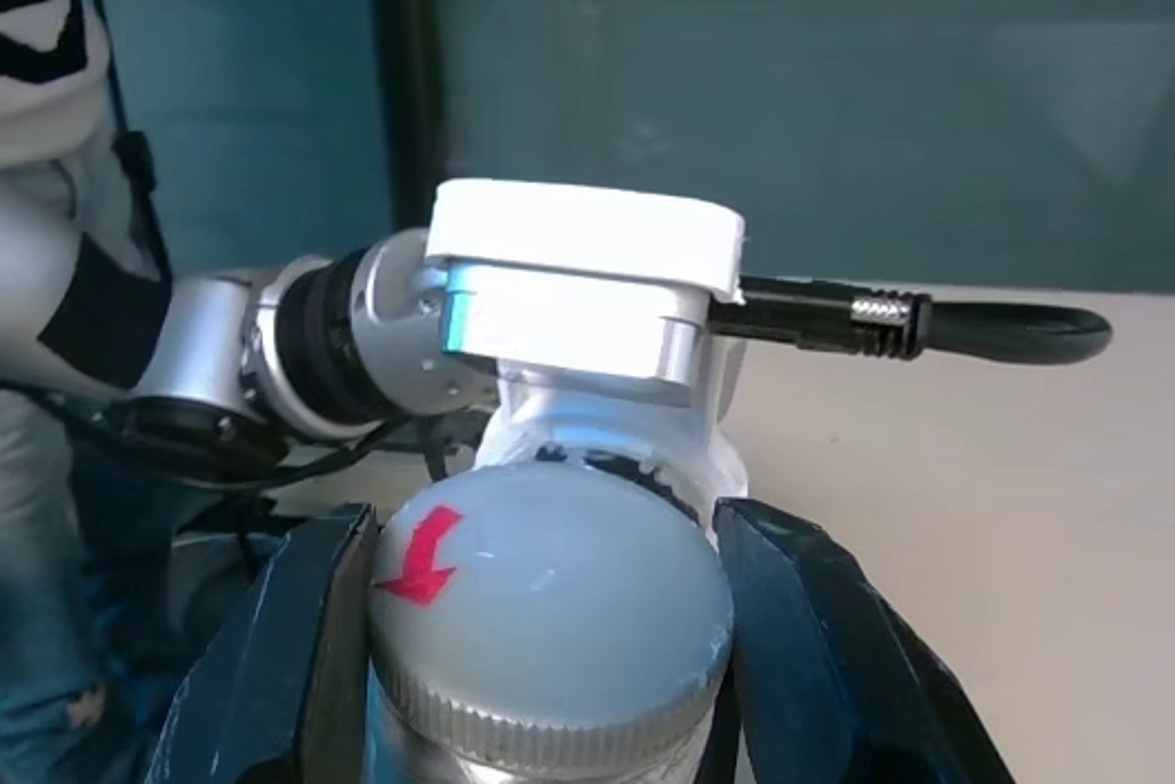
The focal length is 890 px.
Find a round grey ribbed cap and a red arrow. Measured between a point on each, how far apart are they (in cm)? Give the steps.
Round grey ribbed cap: at (553, 613), depth ≈ 11.8 cm
Red arrow: at (419, 582), depth ≈ 12.1 cm
Offset across the image ≈ 1.8 cm
Depth offset = 12.1 − 11.8 = 0.3 cm
Distance = √(offset across the image² + depth offset²) = √(1.8² + 0.3²) = 1.8 cm
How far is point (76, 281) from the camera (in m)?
0.302
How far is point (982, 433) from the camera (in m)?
0.536
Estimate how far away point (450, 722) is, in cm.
11.1
